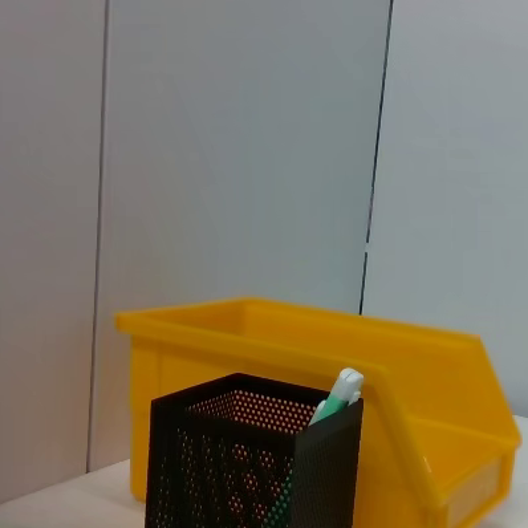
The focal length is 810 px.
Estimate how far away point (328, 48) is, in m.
0.752
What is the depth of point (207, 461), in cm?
33.9
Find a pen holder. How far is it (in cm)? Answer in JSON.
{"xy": [251, 514], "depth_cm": 33.3}
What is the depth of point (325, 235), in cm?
79.8
